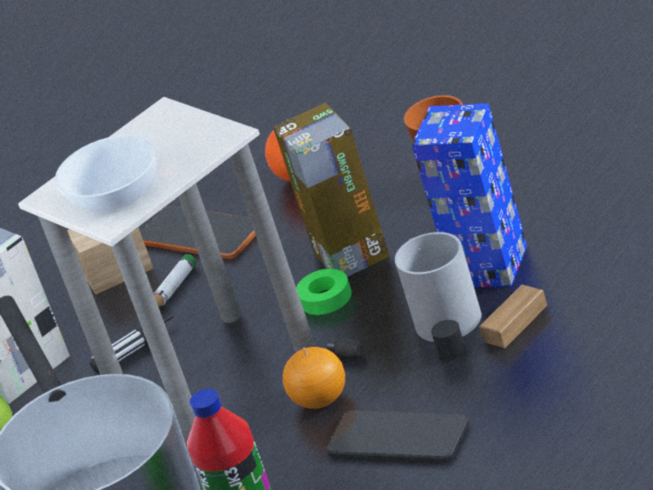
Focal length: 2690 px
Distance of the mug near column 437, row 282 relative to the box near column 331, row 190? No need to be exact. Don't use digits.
Twenty centimetres.
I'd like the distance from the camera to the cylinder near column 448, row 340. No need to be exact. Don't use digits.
Two hundred ninety-three centimetres.
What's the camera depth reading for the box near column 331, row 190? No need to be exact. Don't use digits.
Three hundred six centimetres.
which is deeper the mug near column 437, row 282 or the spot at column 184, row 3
The spot at column 184, row 3.
